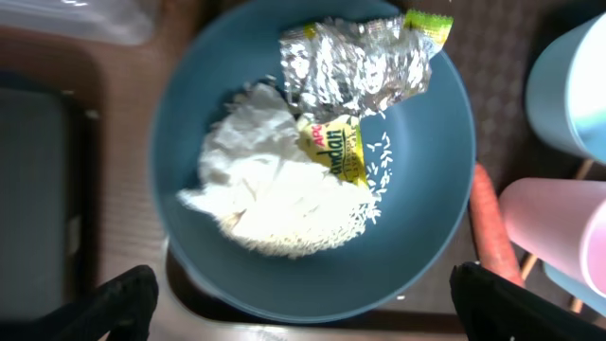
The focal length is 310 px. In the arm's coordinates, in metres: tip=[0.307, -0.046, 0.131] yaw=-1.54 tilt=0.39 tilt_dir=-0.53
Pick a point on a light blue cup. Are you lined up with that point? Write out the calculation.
Light blue cup: at (564, 86)
Going straight down, the gripper lands at: (266, 199)
Error right in the picture ≈ 0.204 m
Error up in the picture ≈ 0.078 m
Picture right, in the arm's axes = (cos(yaw), sin(yaw)) = (cos(-1.54), sin(-1.54)) = (0.031, -1.000)
Picture up, in the arm's axes = (-sin(yaw), cos(yaw)) = (1.000, 0.031)
Move = error right × picture right + error up × picture up = 0.204 × (0.031, -1.000) + 0.078 × (1.000, 0.031) = (0.084, -0.202) m
Target = tip + move = (0.307, -0.046) + (0.084, -0.202) = (0.391, -0.248) m
Length of the move = √(0.084² + (-0.202)²) = 0.219 m
Lined up (within 0.02 m)? 0.219 ≥ 0.02, so no
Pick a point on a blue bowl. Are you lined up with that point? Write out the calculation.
Blue bowl: at (320, 288)
Going straight down, the gripper lands at: (266, 199)
Error right in the picture ≈ 0.037 m
Error up in the picture ≈ -0.064 m
Picture right, in the arm's axes = (cos(yaw), sin(yaw)) = (cos(-1.54), sin(-1.54)) = (0.031, -1.000)
Picture up, in the arm's axes = (-sin(yaw), cos(yaw)) = (1.000, 0.031)
Move = error right × picture right + error up × picture up = 0.037 × (0.031, -1.000) + (-0.064) × (1.000, 0.031) = (-0.063, -0.039) m
Target = tip + move = (0.307, -0.046) + (-0.063, -0.039) = (0.244, -0.085) m
Length of the move = √((-0.063)² + (-0.039)²) = 0.074 m
Lined up (within 0.02 m)? 0.074 ≥ 0.02, so no
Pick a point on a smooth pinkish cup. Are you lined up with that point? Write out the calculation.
Smooth pinkish cup: at (552, 208)
Going straight down, the gripper lands at: (266, 199)
Error right in the picture ≈ 0.197 m
Error up in the picture ≈ -0.007 m
Picture right, in the arm's axes = (cos(yaw), sin(yaw)) = (cos(-1.54), sin(-1.54)) = (0.031, -1.000)
Picture up, in the arm's axes = (-sin(yaw), cos(yaw)) = (1.000, 0.031)
Move = error right × picture right + error up × picture up = 0.197 × (0.031, -1.000) + (-0.007) × (1.000, 0.031) = (-0.001, -0.197) m
Target = tip + move = (0.307, -0.046) + (-0.001, -0.197) = (0.306, -0.243) m
Length of the move = √((-0.001)² + (-0.197)²) = 0.197 m
Lined up (within 0.02 m)? 0.197 ≥ 0.02, so no
